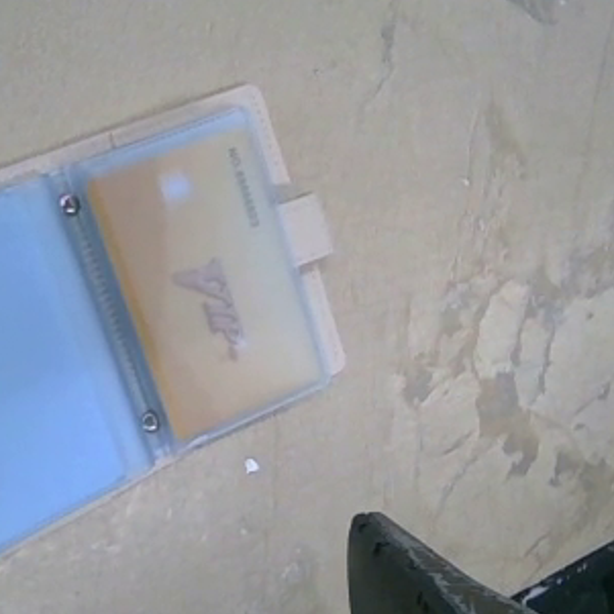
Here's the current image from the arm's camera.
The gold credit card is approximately 0.054 metres in width.
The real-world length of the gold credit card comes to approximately 0.086 metres.
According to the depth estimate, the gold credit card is 0.265 metres from the camera.
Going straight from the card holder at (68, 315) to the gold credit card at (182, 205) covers 0.049 metres.
